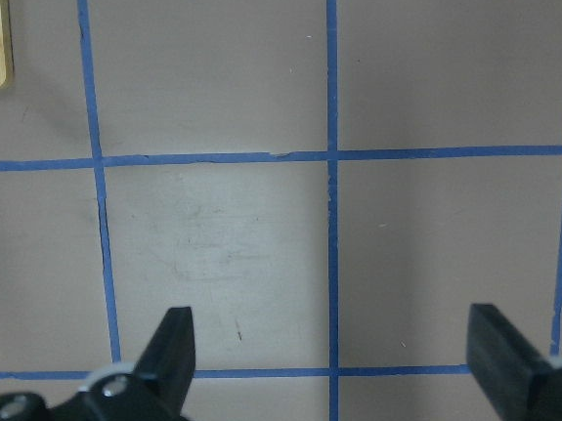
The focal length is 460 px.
Tell me the distance between the surface at (154, 236) and the surface at (266, 212). -> 12.0 centimeters.
Tell me the distance between the surface at (394, 68) and the surface at (125, 417). -> 41.9 centimeters.
Tell me the distance between the surface at (186, 193) and the surface at (533, 231). -> 36.0 centimeters.
How far is the surface at (154, 236) from where the picture was taken? -> 48.4 centimeters.
Camera-to-surface at (533, 231) range? -> 46.3 centimeters.
Tell me the distance from the viewpoint to the surface at (125, 417). -> 8.7 centimeters.
distance from camera to the surface at (484, 333)? -> 12.8 centimeters.
